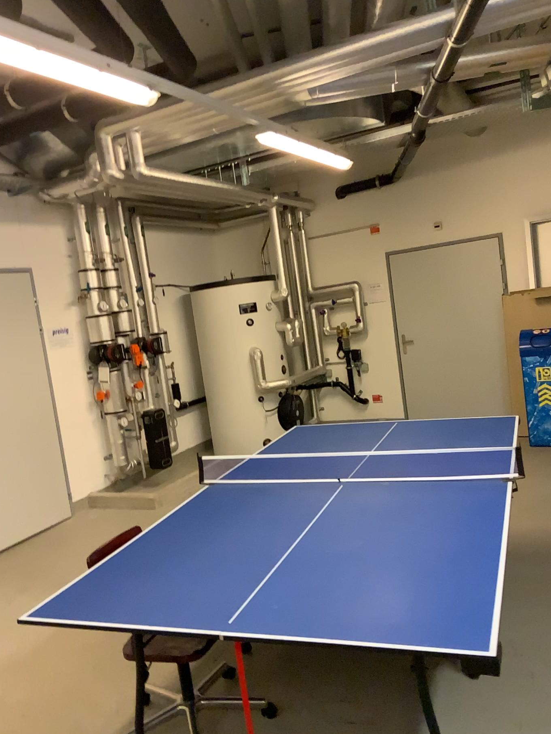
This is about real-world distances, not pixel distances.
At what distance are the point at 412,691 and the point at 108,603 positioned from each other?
4.42ft

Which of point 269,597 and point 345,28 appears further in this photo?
point 345,28

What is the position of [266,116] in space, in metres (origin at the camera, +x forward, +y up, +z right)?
(4.40, 1.73, -0.06)

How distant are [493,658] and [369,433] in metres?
2.26

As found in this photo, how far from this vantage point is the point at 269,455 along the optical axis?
11.7 feet

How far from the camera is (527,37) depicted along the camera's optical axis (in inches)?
152

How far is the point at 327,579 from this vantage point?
6.87ft

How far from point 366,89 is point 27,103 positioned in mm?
2164

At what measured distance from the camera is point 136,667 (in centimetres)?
245

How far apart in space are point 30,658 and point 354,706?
5.74 feet

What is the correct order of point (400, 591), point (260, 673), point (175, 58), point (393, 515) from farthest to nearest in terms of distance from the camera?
point (175, 58) → point (260, 673) → point (393, 515) → point (400, 591)

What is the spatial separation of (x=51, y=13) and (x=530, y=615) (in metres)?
4.14

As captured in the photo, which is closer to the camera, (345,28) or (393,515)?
(393,515)

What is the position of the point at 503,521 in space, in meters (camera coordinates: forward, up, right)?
(2.39, -0.57, 0.84)

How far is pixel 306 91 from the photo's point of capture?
406 centimetres

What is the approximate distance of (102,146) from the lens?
15.0ft

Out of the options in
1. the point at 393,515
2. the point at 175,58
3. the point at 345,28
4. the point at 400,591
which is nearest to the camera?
the point at 400,591

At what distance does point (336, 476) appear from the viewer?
3105 mm

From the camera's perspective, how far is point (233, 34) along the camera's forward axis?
453 centimetres

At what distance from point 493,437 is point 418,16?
2489 millimetres

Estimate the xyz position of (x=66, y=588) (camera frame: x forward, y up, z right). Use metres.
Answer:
(2.34, -0.80, -0.75)

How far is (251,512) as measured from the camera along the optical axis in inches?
112
